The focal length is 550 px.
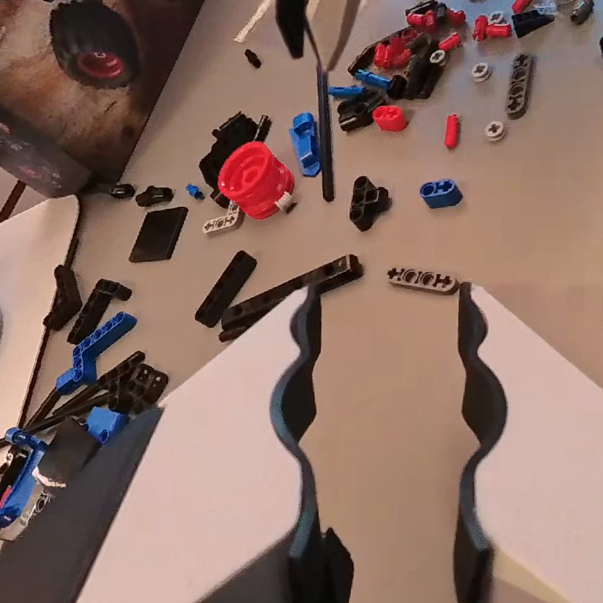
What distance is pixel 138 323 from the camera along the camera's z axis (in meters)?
0.308

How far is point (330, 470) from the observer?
197 mm

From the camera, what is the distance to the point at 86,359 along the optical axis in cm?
31.1

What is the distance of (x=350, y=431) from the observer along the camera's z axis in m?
0.199

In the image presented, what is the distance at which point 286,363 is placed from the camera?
0.341 feet

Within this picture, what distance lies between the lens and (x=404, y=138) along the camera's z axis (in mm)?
251

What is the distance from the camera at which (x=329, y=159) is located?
271mm

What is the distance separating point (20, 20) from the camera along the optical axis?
0.340 meters

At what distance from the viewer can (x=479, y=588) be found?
0.217 ft
